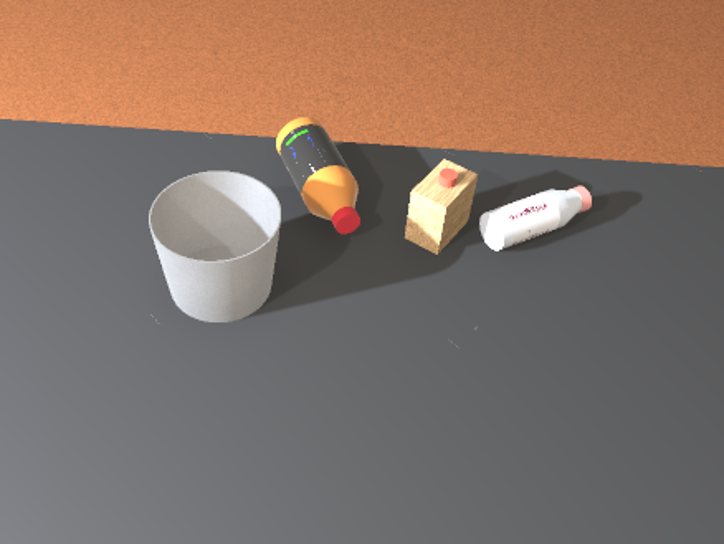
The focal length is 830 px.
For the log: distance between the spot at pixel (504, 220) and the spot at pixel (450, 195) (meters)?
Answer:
0.071
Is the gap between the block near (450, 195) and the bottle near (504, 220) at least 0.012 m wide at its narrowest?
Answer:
Yes
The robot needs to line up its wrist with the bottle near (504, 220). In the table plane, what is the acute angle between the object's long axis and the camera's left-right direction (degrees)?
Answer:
29
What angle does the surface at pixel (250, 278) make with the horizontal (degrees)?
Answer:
84
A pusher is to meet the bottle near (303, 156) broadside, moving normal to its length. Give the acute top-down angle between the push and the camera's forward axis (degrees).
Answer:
68
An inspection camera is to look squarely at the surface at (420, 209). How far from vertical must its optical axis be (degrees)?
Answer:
90
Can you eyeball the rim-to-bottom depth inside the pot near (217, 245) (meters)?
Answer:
0.102
